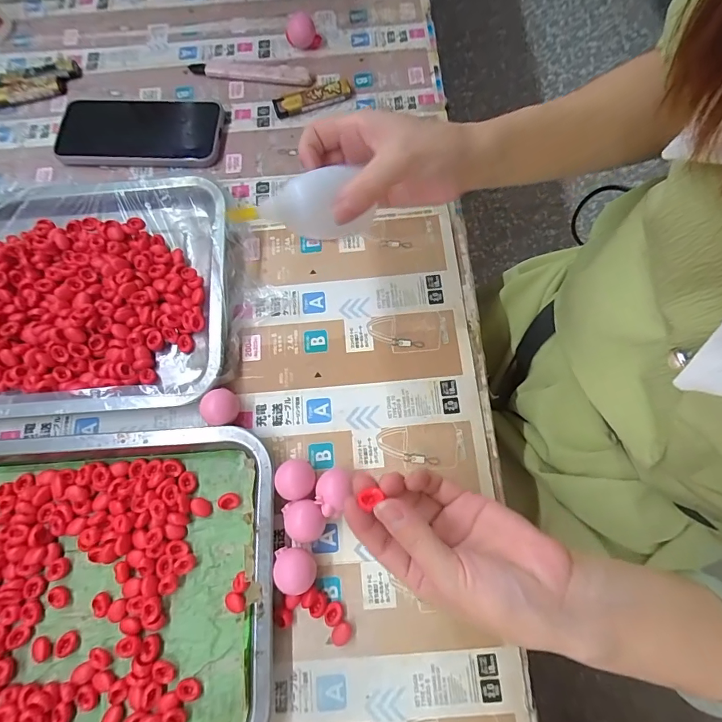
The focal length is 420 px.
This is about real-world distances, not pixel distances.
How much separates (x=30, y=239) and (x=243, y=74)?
271mm

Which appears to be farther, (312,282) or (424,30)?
(424,30)

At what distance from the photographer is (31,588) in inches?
11.83

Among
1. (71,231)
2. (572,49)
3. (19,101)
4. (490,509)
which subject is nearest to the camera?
(490,509)

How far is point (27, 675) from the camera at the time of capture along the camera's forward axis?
289 mm

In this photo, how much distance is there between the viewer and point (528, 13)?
153.3cm

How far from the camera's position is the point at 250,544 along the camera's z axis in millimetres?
294

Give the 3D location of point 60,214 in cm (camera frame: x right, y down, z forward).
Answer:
(-29.0, -14.2, 40.1)

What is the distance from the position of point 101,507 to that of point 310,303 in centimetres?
22.8

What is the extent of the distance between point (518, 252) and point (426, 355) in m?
1.011

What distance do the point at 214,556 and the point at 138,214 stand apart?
1.027 feet

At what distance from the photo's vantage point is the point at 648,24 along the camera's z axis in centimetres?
144.9

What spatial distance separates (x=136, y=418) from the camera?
0.341 m

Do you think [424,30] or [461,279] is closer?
[461,279]

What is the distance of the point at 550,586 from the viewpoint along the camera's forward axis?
0.675ft

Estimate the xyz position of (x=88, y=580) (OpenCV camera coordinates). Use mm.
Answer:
(-201, 162, 307)

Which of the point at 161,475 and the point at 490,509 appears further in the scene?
the point at 161,475

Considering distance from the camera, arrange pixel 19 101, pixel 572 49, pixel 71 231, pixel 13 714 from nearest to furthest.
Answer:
pixel 13 714 < pixel 71 231 < pixel 19 101 < pixel 572 49

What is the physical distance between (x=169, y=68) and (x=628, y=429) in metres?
0.570

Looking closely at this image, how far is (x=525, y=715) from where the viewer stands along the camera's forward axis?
271 mm

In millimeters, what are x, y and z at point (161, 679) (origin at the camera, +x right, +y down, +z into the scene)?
(-133, 213, 278)

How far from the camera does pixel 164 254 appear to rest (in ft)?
1.208

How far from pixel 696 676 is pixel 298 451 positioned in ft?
0.855
